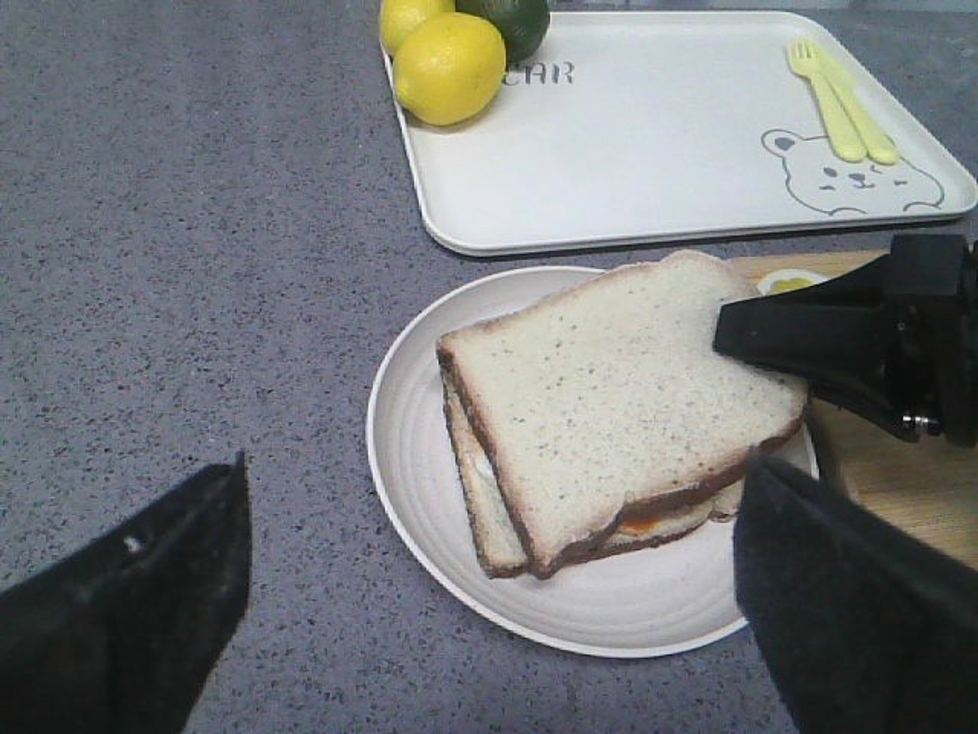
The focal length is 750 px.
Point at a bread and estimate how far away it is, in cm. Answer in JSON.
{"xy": [610, 398], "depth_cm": 30.9}
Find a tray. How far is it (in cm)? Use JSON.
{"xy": [657, 138], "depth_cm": 52.5}
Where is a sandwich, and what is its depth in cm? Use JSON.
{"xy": [482, 513], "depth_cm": 30.7}
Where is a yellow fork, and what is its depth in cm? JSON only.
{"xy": [836, 118], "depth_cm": 55.2}
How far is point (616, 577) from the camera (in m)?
0.311
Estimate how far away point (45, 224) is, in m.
0.413
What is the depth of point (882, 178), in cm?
52.0
